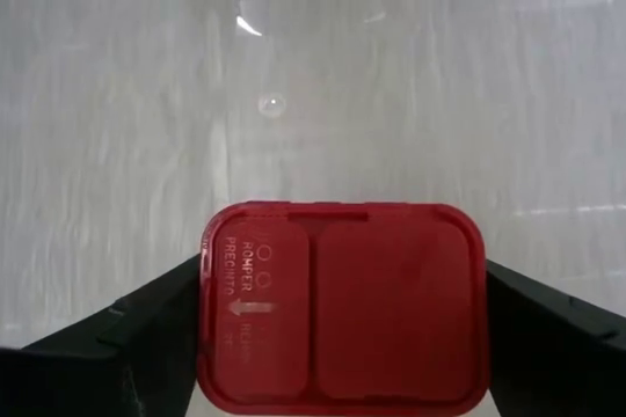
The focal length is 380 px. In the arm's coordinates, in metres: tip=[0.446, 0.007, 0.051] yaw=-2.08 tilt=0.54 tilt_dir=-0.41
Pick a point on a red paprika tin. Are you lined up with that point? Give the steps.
Red paprika tin: at (341, 307)
Where the gripper would land: (342, 271)
Offset right in the image: about -0.001 m
Offset up in the image: about -0.009 m
Image right, in the arm's axes = (cos(yaw), sin(yaw)) = (cos(-2.08), sin(-2.08)) = (-0.487, -0.873)
Image up, in the arm's axes = (-sin(yaw), cos(yaw)) = (0.873, -0.487)
Move = offset right * image right + offset up * image up = -0.001 * (-0.487, -0.873) + (-0.009) * (0.873, -0.487) = (-0.007, 0.005) m
New position = tip + move = (0.446, 0.007) + (-0.007, 0.005) = (0.439, 0.012) m
Distance to move = sqrt((-0.007)^2 + 0.005^2) = 0.009 m
Lined up (within 0.02 m)? 0.009 < 0.02, so yes
